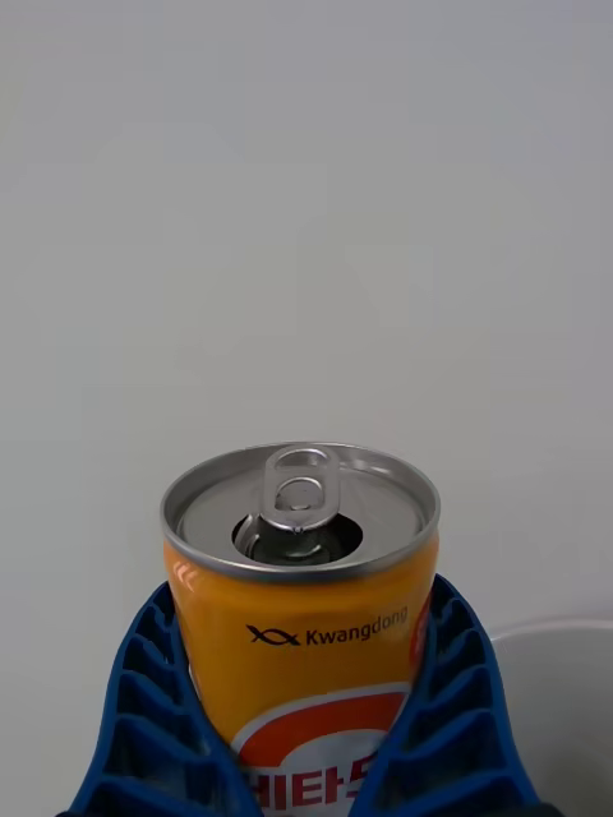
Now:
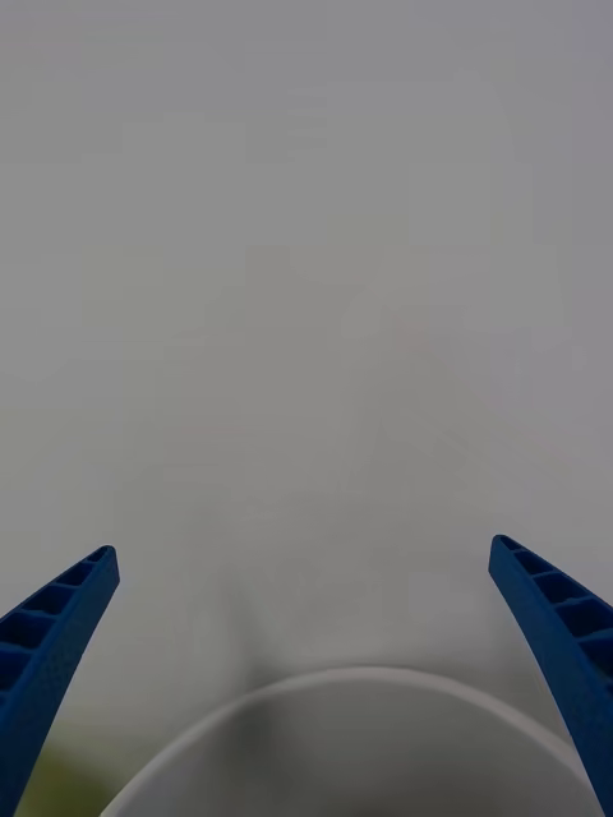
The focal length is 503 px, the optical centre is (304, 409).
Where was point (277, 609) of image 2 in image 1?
[469, 581]
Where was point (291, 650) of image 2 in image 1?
[483, 607]
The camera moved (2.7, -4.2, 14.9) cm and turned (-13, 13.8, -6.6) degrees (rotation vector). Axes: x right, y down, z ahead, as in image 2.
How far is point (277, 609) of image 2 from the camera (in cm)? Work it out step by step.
Same point in image 1: (469, 581)
Lens distortion: small
Corrected for the turn = (469, 581) rotated by (13, -13.8, 6.6) degrees = (325, 465)
Parallax in y = 465 - 609 = -144 px
Pixels from centre = 465 - 409 = 56 px
Depth = (focal length * move down - pixels from centre * move ahead) / parallax = (503 * (-4.2) - 56 * 14.9) / (-144) = (-2112.6 - 834.4) / (-144) = -2947 / (-144) = 20.5 cm
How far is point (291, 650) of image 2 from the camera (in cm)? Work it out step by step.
Same point in image 1: (483, 607)
Lens distortion: small
Corrected for the turn = (483, 607) rotated by (13, -13.8, 6.6) degrees = (333, 488)
Parallax in y = 488 - 650 = -162 px
Pixels from centre = 488 - 409 = 79 px
Depth = (focal length * move down - pixels from centre * move ahead) / parallax = (503 * (-4.2) - 79 * 14.9) / (-162) = (-2112.6 - 1177.1) / (-162) = -3289.7 / (-162) = 20.3 cm
